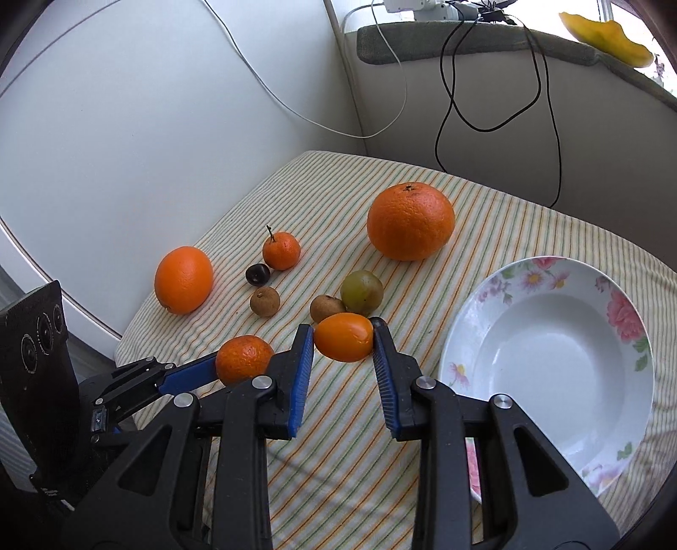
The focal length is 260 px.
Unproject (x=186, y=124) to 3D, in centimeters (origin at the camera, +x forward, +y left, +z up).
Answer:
(27.0, 20.8, 19.5)

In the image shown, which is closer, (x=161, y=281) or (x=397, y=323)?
(x=397, y=323)

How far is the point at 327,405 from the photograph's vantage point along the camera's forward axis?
17.0cm

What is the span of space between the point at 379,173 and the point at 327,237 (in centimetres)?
12.4

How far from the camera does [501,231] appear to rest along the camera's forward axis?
22.1 cm

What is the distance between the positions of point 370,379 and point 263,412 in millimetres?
123

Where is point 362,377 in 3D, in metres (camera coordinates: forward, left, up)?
(0.178, -0.016, -0.080)

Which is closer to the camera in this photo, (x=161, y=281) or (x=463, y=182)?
(x=161, y=281)

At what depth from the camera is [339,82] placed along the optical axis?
43.1 cm

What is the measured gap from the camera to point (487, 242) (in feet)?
0.72

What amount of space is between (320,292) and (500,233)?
0.607 feet

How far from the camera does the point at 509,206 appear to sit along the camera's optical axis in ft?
0.77

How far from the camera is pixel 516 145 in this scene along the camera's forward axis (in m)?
0.33

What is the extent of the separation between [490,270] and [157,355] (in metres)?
0.36

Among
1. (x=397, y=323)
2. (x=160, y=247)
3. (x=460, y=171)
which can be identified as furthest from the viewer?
(x=460, y=171)

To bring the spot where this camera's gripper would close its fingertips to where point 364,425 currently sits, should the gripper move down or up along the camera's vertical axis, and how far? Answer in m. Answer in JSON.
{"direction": "down", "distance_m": 0.072}

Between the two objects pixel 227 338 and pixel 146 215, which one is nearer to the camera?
pixel 227 338

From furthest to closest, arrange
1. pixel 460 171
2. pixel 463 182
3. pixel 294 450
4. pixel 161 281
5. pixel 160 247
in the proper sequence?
pixel 460 171, pixel 160 247, pixel 463 182, pixel 161 281, pixel 294 450

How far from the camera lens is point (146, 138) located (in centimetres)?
23.4

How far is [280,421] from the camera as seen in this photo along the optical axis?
0.212ft

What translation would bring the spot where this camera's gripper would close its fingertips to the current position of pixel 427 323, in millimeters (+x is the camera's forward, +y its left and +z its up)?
(62, -67, -7)

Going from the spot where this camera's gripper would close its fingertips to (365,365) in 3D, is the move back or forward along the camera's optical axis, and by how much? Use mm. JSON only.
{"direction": "forward", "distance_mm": 55}

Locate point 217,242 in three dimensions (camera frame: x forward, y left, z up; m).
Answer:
(0.334, 0.171, 0.035)

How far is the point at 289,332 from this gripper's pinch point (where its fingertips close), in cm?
10.1

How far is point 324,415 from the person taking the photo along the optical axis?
165 mm

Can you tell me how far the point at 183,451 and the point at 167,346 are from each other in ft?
0.82

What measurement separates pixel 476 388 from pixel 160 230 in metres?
0.40
